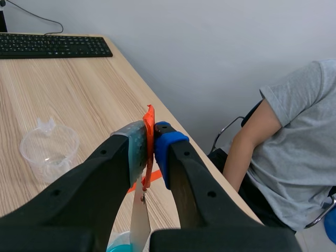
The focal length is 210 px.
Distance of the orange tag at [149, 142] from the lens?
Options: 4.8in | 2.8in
4.8in
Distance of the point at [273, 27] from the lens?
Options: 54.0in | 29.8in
29.8in
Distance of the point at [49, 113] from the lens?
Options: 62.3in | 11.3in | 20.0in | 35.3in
20.0in
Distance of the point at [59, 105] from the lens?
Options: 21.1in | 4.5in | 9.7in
21.1in
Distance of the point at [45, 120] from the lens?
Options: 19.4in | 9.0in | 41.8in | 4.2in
19.4in
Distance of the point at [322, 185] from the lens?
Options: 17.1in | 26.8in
26.8in
